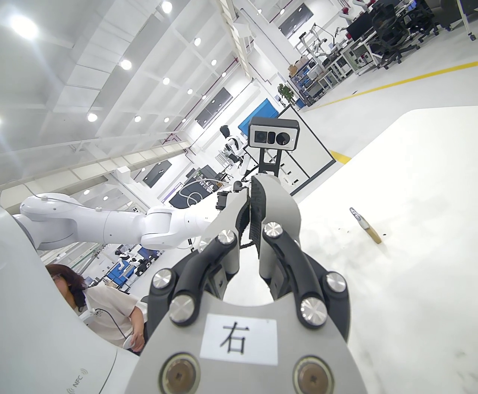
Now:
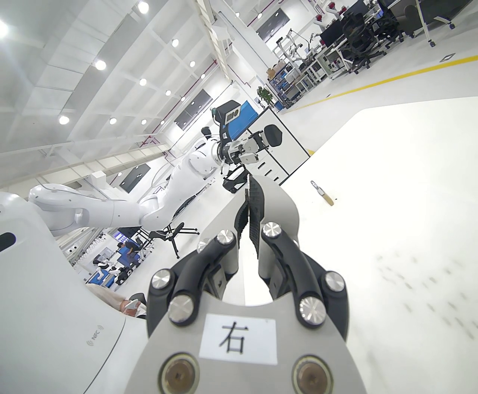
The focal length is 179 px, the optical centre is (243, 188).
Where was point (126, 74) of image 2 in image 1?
[150, 73]
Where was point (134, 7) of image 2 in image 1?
[158, 7]
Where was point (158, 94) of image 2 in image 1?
[180, 92]
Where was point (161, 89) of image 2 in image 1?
[183, 88]
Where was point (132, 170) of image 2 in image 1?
[154, 166]
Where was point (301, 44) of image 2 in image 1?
[325, 39]
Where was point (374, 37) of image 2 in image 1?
[406, 30]
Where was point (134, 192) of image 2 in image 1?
[156, 187]
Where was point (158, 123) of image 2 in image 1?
[179, 121]
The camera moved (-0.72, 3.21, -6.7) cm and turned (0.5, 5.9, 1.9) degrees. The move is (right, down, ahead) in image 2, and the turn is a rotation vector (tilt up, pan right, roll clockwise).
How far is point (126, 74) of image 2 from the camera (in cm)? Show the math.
Match in image 1: (150, 73)
Lens distortion: too large to triangulate
Estimated depth ≈ 392.0 cm
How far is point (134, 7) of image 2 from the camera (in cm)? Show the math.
Match in image 1: (158, 7)
Lens distortion: too large to triangulate
Estimated depth ≈ 273.3 cm
